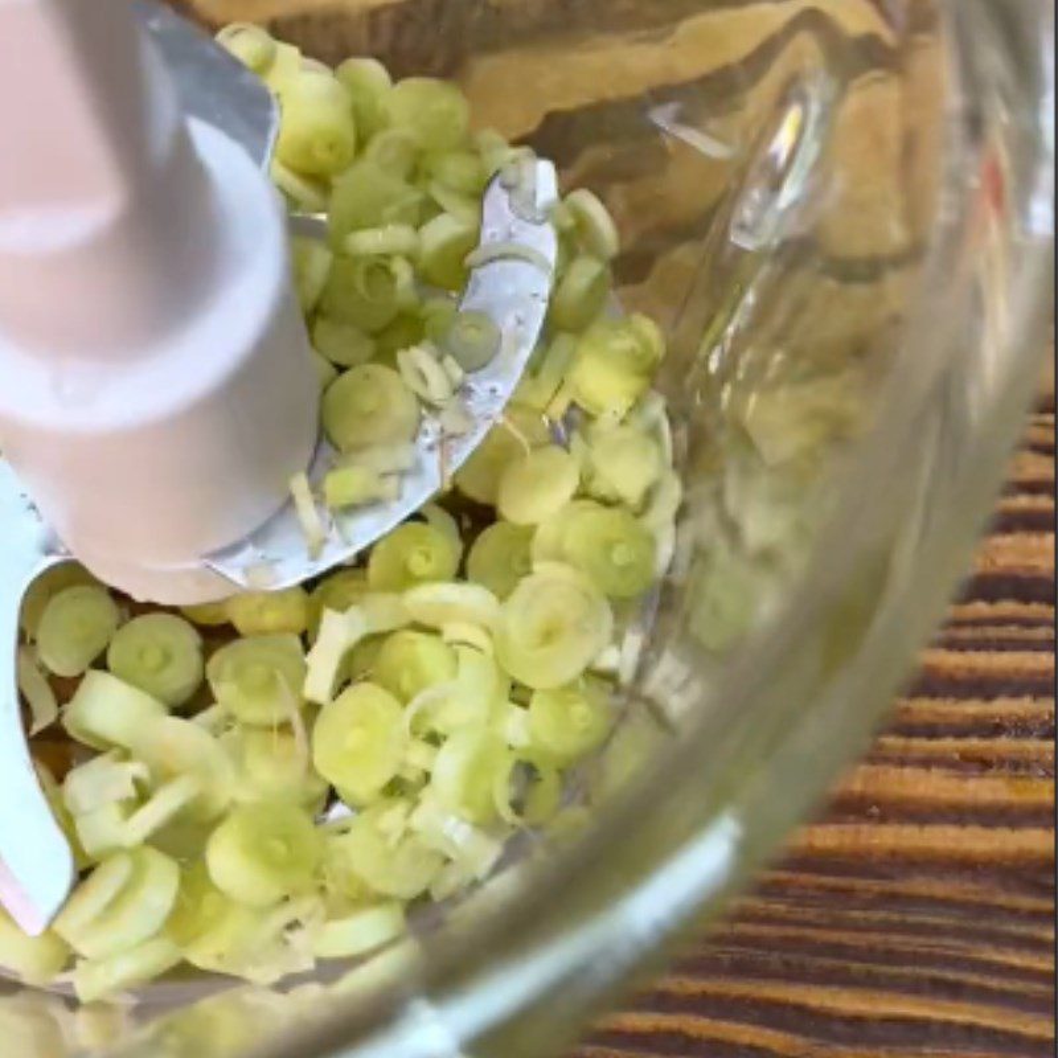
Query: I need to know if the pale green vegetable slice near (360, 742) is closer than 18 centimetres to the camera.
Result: no
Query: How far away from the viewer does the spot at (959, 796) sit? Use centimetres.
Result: 44.9 centimetres
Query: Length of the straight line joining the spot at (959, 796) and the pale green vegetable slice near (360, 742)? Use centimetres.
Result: 9.5 centimetres
